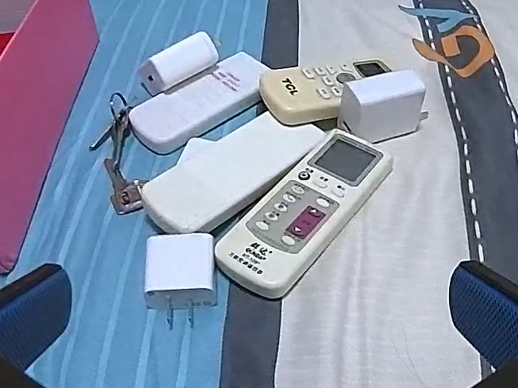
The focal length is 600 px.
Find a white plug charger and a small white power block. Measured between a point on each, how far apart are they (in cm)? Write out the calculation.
White plug charger: at (180, 269), depth ≈ 36.6 cm
Small white power block: at (180, 59), depth ≈ 49.7 cm
Offset across the image ≈ 15.1 cm
Depth offset = 49.7 − 36.6 = 13.1 cm
Straight-line distance = √(offset across the image² + depth offset²) = √(15.1² + 13.1²) = 20.0 cm
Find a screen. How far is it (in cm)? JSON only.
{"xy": [346, 157], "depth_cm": 43.2}
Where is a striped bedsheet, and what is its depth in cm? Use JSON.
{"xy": [426, 301], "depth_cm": 35.2}
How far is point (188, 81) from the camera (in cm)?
51.2
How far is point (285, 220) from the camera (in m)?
0.391
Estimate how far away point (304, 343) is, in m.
0.342
